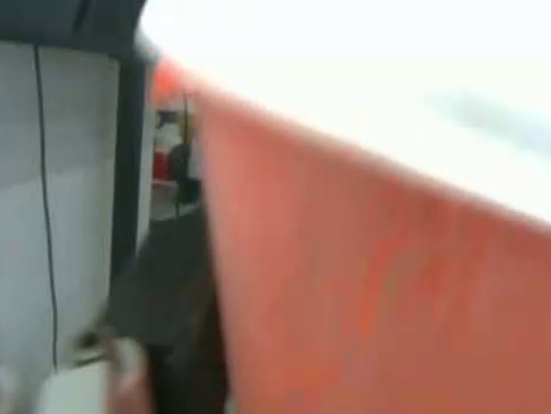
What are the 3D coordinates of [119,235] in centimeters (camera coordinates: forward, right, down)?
(126.7, -32.0, 4.5)

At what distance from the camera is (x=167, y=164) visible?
191.2 centimetres

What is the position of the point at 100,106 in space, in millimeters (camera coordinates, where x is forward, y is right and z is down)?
(1185, -333, -148)

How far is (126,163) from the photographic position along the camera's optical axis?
1.244m

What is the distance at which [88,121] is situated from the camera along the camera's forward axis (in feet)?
3.797

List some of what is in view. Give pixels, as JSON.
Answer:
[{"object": "cup", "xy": [436, 282]}]

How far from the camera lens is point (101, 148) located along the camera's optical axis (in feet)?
3.954

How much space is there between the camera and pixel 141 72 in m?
1.216

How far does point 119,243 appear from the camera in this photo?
1268 millimetres

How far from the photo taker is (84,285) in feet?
3.967

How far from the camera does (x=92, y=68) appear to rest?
1.138 metres
